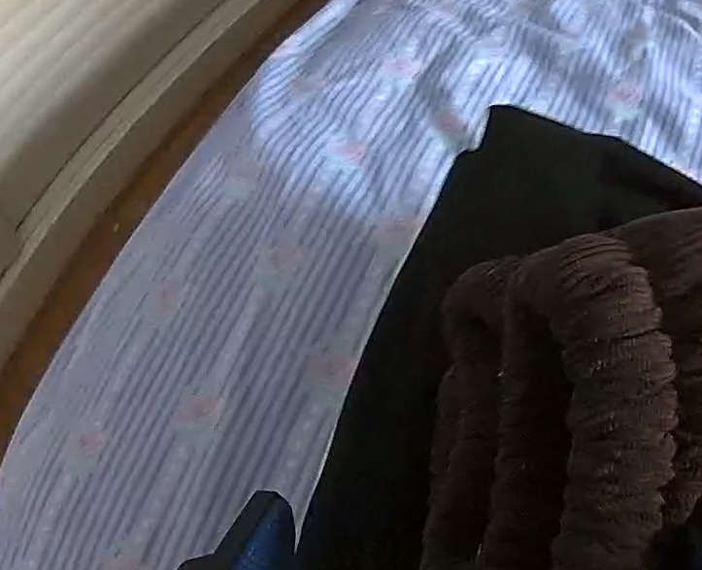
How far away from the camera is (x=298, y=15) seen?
4.329 feet

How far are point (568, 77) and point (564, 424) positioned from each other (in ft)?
1.159

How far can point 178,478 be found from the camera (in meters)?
0.260

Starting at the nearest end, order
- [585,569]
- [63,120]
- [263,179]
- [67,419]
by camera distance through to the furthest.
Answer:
[585,569] < [67,419] < [263,179] < [63,120]

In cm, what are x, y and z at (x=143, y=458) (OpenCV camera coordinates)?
(-10.3, 7.9, 26.6)

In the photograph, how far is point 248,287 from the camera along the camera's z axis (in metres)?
0.305

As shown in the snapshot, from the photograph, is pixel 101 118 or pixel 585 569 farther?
pixel 101 118

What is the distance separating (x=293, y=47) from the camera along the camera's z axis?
0.420 meters

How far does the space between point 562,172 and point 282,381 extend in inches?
6.18

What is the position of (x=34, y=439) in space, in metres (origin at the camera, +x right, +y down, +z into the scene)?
(-0.173, 0.075, 0.280)

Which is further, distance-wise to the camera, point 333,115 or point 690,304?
point 333,115

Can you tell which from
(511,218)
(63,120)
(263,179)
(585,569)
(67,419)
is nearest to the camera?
(585,569)

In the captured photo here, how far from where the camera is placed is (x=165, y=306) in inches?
12.13

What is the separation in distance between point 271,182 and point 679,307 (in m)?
0.277

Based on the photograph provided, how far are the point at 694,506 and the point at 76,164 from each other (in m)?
1.060

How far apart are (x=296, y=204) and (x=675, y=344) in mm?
261

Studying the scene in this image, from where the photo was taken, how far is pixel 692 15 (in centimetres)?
43.2

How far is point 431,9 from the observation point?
0.433 metres

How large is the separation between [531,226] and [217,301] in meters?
0.170

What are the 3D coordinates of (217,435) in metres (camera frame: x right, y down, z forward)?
(-0.064, 0.068, 0.268)

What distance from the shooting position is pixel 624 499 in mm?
83

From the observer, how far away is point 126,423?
277 millimetres

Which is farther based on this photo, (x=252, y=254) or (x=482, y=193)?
(x=252, y=254)
